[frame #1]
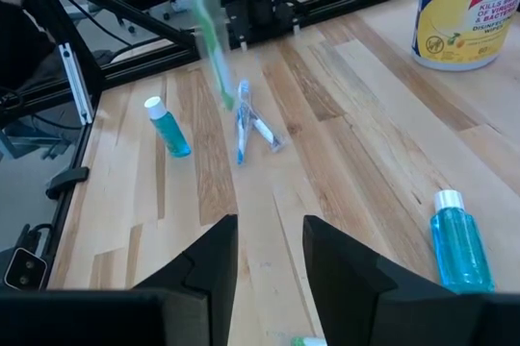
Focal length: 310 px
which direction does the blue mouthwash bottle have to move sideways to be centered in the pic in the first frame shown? Left
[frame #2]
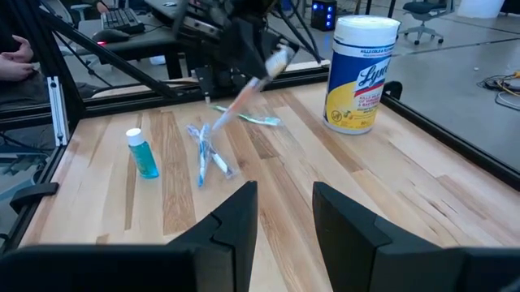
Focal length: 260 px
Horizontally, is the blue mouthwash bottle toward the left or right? Left
